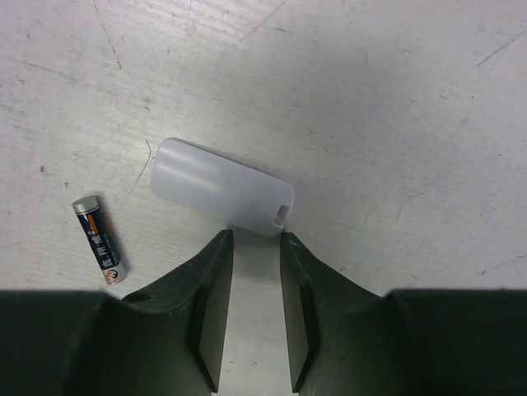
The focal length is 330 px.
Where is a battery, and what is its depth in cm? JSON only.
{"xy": [88, 210], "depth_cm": 13.9}
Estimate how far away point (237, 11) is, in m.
0.12
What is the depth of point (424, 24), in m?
0.12
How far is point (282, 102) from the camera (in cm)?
12.8
